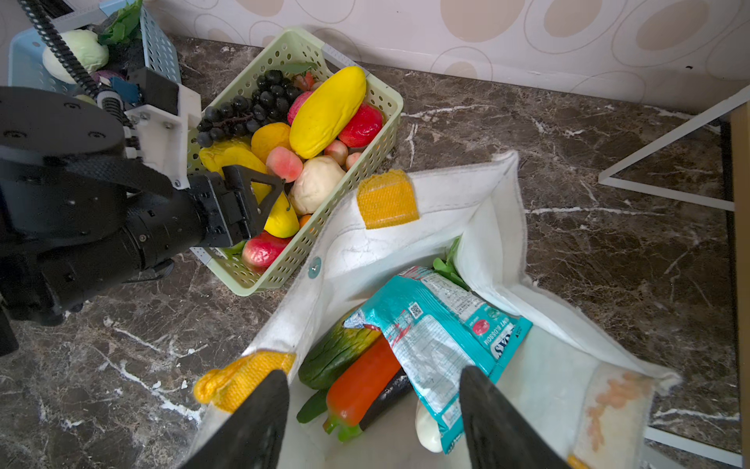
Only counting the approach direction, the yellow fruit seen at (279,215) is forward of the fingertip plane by 0.220 m.
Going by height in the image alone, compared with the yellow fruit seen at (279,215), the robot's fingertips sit lower.
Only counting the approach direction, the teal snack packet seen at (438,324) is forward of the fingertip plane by 0.124 m.
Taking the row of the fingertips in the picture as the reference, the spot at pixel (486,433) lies below it.
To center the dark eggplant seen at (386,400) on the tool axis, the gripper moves 0.015 m right and 0.202 m down.
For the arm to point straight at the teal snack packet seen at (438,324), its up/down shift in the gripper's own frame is 0.098 m down.
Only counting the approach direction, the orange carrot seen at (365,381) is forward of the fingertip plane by 0.111 m.
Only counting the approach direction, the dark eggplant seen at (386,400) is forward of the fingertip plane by 0.122 m.
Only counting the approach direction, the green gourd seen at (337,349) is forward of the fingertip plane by 0.138 m.
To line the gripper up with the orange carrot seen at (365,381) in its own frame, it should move 0.007 m left and 0.157 m down.
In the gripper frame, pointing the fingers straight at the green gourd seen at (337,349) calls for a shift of 0.038 m left and 0.145 m down.
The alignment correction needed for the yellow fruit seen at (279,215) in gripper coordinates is 0.107 m left and 0.033 m down.
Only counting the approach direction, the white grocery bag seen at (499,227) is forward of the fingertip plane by 0.087 m.
